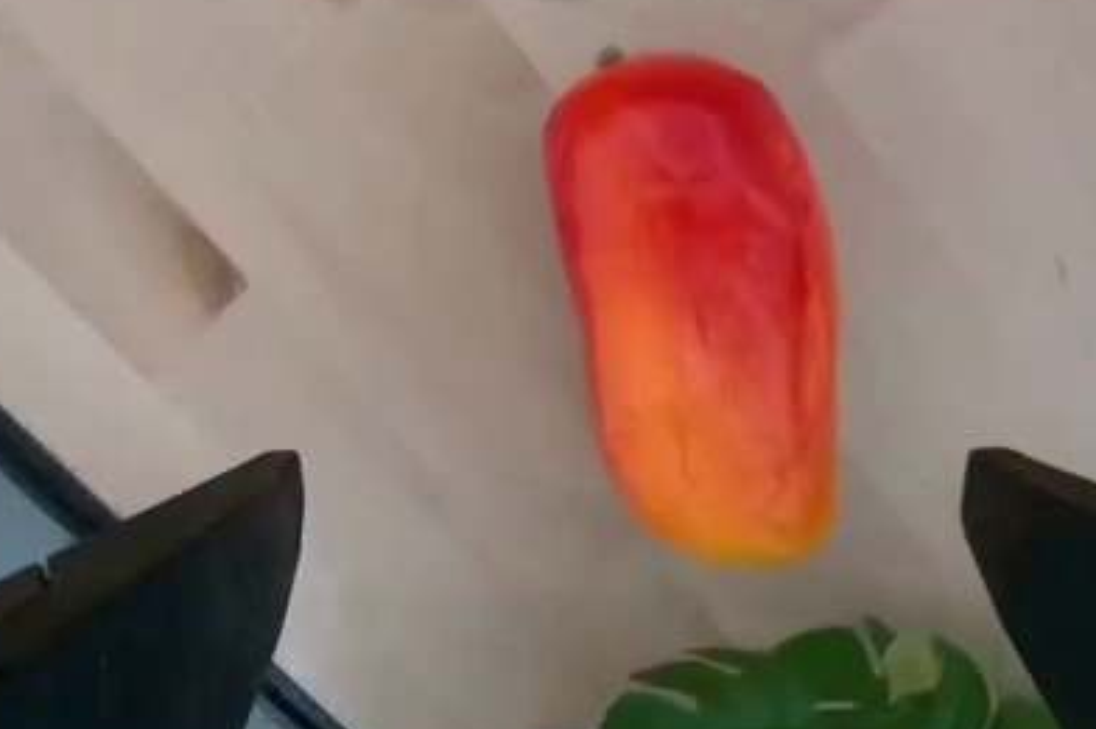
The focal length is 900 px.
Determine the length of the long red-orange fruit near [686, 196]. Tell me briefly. My estimate is 109 millimeters.
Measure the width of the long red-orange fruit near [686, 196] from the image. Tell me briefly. About 49 millimeters across.
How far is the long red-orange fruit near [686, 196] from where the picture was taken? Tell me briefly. Approximately 166 millimeters.
